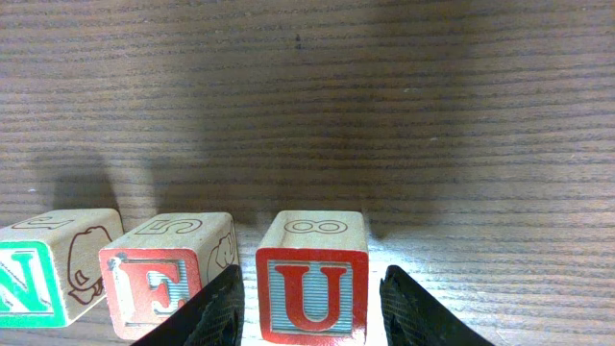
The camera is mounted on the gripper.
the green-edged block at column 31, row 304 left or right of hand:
left
